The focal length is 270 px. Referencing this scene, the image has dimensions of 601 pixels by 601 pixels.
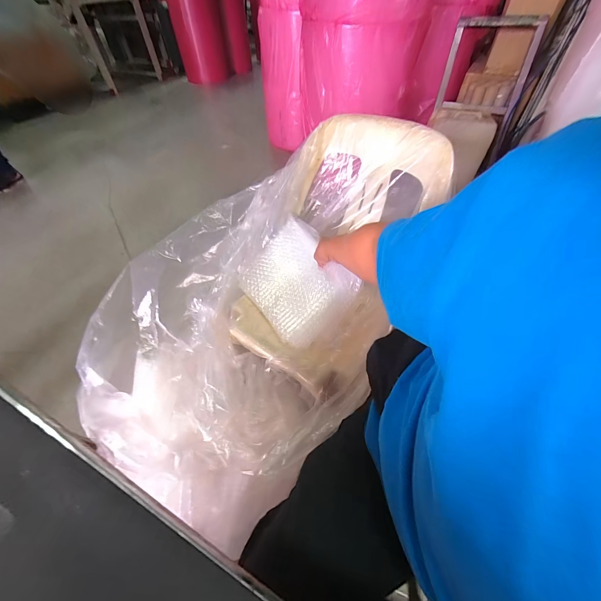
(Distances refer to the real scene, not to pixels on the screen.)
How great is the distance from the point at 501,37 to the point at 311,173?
5.776ft

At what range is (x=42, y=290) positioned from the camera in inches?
51.65

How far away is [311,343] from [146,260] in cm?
50.9

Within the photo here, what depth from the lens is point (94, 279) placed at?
136.1cm

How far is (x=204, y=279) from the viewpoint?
96.8 centimetres

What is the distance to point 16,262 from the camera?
1336mm

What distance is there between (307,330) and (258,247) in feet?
0.896

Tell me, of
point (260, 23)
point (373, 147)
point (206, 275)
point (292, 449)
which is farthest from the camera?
point (260, 23)

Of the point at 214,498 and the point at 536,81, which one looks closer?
the point at 214,498

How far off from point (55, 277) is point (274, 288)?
4.320 feet

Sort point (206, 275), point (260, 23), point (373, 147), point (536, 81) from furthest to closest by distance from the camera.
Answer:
point (260, 23) → point (536, 81) → point (206, 275) → point (373, 147)

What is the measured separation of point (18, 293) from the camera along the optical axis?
1.302m

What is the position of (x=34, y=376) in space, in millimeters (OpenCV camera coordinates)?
(-1029, 292, 1054)

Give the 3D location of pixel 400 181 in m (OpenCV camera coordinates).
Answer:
(0.227, -0.270, 0.622)

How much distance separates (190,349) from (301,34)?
1.608m

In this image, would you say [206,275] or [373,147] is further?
[206,275]

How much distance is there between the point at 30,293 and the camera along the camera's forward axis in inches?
51.22

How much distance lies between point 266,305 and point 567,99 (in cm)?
129.4

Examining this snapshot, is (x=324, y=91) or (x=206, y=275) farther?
(x=324, y=91)

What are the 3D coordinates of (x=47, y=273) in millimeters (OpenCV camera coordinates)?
(-1240, -134, 1338)

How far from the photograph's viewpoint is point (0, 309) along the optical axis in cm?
127.3

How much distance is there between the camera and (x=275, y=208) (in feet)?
2.523

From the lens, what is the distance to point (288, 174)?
2.366 feet
